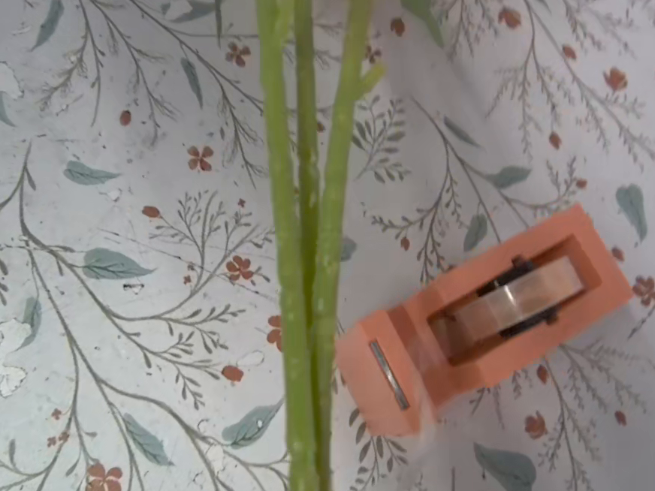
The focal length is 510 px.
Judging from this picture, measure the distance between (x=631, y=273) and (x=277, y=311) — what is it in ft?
0.652

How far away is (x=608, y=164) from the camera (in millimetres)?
306

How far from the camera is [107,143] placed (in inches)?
9.93

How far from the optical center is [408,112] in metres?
0.292

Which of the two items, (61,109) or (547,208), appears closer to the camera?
(61,109)

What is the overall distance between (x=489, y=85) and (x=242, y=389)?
21.7 centimetres

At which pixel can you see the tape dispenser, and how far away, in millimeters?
(478, 326), 197 millimeters

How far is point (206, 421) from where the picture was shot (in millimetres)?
219

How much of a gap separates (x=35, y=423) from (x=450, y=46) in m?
0.289

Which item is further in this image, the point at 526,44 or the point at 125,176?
the point at 526,44

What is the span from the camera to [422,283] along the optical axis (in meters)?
0.259

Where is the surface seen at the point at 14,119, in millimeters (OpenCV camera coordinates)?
(-154, -57, 247)

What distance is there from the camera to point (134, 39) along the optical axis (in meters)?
0.274

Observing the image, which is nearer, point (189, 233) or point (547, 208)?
point (189, 233)

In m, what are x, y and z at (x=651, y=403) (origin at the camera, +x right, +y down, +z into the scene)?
(0.168, 0.077, 0.261)

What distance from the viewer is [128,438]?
0.691 ft

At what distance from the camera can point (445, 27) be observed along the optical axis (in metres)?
0.317

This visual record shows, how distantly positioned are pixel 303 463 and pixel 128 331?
0.520 feet

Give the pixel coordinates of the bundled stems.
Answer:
(303, 230)
